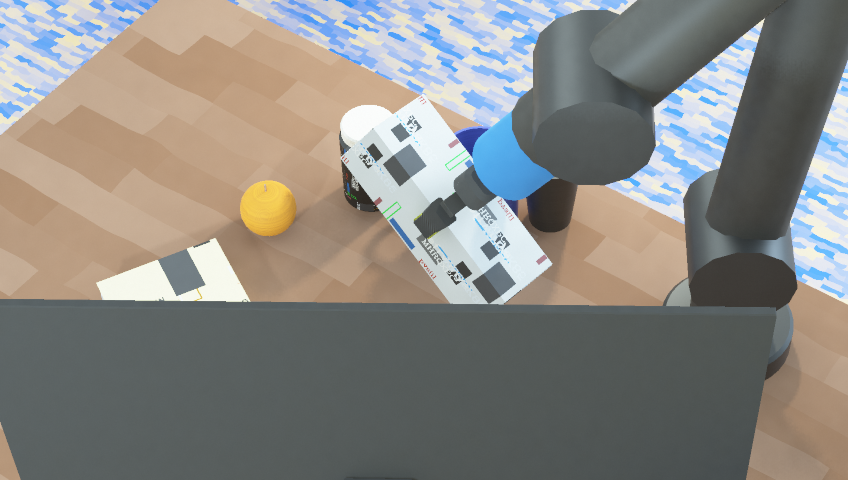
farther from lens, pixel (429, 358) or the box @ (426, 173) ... The box @ (426, 173).
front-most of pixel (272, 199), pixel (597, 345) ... Pixel (597, 345).
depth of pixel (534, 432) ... 143 cm.
